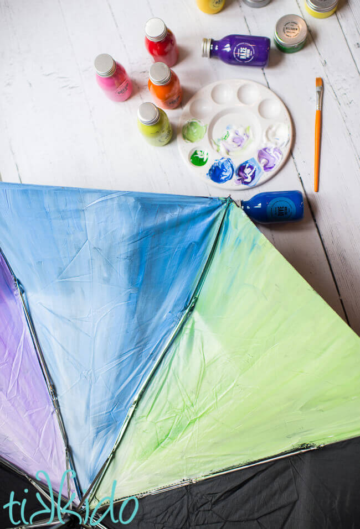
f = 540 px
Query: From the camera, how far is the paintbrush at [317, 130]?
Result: 82.2 centimeters
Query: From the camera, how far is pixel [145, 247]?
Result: 66.3 centimeters
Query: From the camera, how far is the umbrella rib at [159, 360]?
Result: 65.8 centimeters
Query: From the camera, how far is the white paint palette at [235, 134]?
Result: 83.0 centimeters
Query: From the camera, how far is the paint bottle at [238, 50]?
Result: 81.8 centimeters
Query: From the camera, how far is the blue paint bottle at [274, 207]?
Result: 79.3 centimeters
